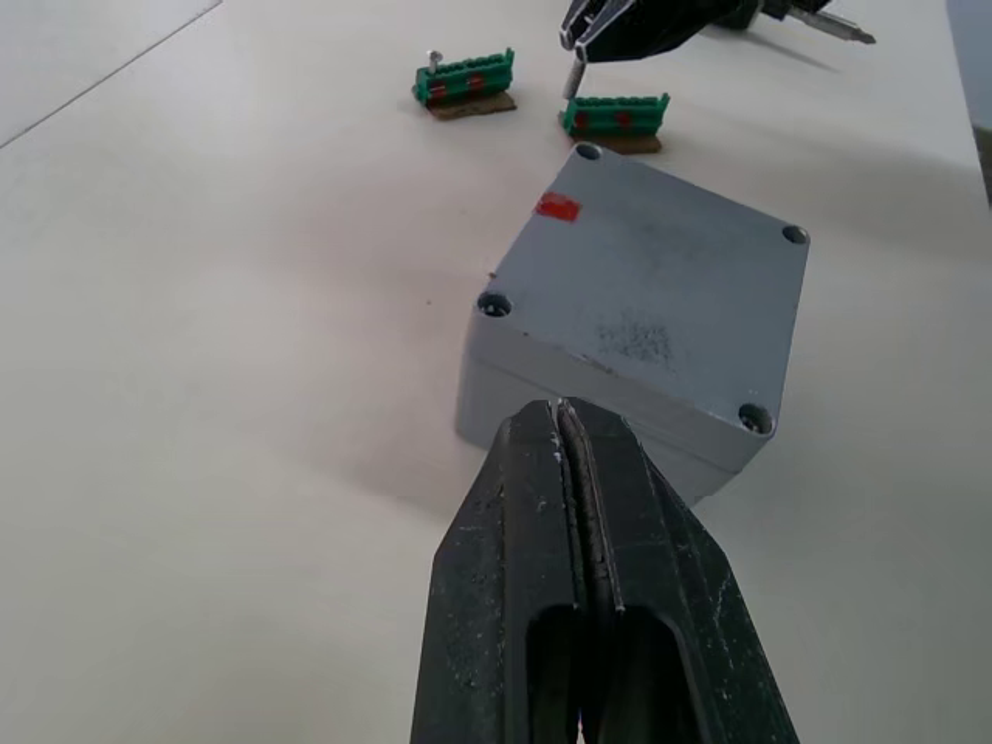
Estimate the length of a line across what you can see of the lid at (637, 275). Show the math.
Physical size: about 6.7 cm
Edges: (525, 229), (791, 338)
Size in pixels = sqrt((791 - 525)^2 + (338 - 229)^2) = 287 px
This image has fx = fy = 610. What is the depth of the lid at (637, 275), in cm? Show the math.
Depth = focal length * physical size / size in pixels = 610 * 6.7 / 287 = 14.2 cm
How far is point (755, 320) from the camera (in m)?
0.140
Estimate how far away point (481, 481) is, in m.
0.075
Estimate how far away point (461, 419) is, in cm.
16.0
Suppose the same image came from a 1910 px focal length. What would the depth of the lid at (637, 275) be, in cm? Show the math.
Depth = focal length * physical size / size in pixels = 1910 * 6.7 / 287 = 44.6 cm
